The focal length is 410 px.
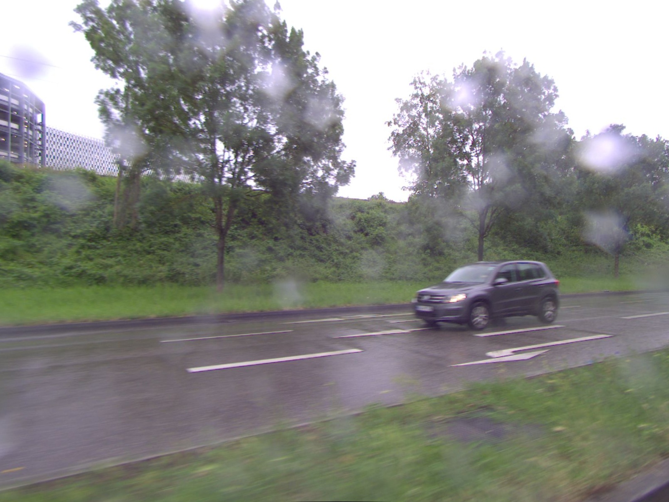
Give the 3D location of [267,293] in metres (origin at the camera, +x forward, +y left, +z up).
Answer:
(15.98, 2.57, -1.56)

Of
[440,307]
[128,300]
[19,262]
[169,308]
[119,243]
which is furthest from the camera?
[119,243]

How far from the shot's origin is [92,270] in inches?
650

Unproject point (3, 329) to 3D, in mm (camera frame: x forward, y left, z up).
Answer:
(9572, 7585, -1717)

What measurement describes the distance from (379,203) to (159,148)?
2131cm

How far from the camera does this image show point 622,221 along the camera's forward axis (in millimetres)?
30504

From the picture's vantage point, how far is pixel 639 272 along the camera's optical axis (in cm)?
3175

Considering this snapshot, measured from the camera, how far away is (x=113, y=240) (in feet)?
65.2

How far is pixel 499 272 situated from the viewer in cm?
1067

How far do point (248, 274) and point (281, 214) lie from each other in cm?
363

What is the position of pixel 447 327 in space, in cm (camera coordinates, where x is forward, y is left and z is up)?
(981, -272, -176)

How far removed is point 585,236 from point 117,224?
146 ft

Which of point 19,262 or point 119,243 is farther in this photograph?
point 119,243

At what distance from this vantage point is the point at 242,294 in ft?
49.2

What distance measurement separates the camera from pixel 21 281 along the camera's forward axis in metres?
15.2

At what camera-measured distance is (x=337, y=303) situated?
14.1 meters

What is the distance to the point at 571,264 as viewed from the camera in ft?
109

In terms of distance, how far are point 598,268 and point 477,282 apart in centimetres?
2997

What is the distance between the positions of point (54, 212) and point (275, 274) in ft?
35.6

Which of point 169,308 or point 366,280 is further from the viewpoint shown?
point 366,280

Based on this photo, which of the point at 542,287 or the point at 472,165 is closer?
the point at 542,287

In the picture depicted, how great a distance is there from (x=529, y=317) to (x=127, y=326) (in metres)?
10.4

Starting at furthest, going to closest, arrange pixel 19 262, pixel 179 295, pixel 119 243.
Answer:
pixel 119 243
pixel 19 262
pixel 179 295
